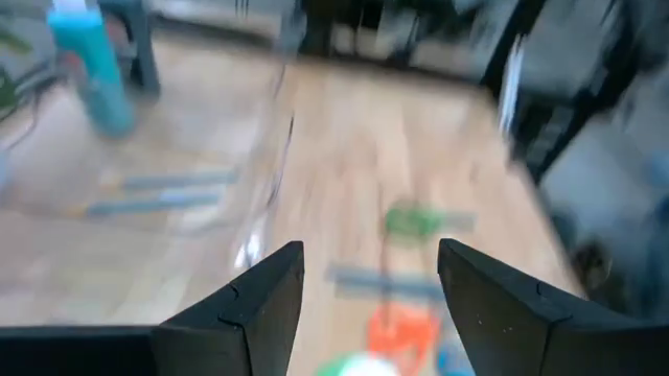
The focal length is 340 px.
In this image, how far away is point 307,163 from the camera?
469 millimetres

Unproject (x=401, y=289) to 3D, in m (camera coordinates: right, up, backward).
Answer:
(0.068, -0.104, -0.355)

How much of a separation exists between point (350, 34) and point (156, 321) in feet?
2.077

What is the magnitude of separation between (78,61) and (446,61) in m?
0.645

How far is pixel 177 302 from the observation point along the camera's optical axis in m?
0.306

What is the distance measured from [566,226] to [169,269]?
1.687 feet

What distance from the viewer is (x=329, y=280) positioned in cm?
35.0

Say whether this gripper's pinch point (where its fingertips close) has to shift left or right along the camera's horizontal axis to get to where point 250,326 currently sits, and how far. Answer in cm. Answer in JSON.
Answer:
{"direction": "left", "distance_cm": 2.6}

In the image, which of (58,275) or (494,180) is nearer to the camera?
(58,275)

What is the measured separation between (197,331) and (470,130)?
2.072 ft

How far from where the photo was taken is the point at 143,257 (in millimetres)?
332

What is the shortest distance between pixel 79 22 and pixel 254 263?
0.308 m

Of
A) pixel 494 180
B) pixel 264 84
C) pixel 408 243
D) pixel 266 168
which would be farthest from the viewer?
pixel 264 84

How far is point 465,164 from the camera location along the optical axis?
528 millimetres

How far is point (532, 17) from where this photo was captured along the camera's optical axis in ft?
1.935

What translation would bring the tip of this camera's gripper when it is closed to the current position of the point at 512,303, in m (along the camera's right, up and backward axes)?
(0.025, -0.004, 0.042)

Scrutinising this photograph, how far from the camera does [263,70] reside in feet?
2.073

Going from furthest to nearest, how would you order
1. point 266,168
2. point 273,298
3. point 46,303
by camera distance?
point 266,168, point 46,303, point 273,298

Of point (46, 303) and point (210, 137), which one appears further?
point (210, 137)

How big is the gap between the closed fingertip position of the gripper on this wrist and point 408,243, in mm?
302

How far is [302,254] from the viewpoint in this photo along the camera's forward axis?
0.102 meters

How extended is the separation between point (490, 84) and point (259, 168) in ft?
1.706

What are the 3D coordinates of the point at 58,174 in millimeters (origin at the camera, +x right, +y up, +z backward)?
(-319, 19, -382)

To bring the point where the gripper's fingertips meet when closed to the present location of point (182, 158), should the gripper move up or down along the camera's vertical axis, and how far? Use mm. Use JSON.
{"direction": "up", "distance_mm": 62}

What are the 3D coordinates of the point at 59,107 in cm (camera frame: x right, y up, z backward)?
(-38.1, 11.5, -45.8)

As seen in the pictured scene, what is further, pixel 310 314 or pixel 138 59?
pixel 138 59

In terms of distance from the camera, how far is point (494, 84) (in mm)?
686
